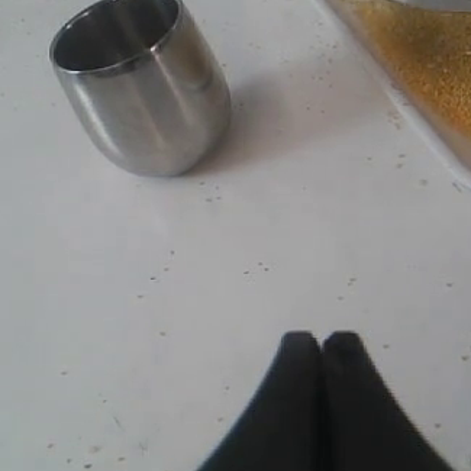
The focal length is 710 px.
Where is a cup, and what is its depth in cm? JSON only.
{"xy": [139, 81], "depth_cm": 32.0}
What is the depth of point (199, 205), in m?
0.35
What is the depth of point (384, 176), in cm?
33.3
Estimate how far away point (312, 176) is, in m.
0.34
